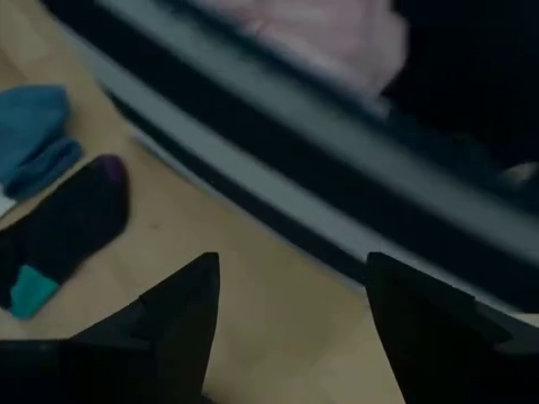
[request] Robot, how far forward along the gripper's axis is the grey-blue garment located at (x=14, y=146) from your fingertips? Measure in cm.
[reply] 26.2 cm.
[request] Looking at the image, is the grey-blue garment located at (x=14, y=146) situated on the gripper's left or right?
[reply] Left.
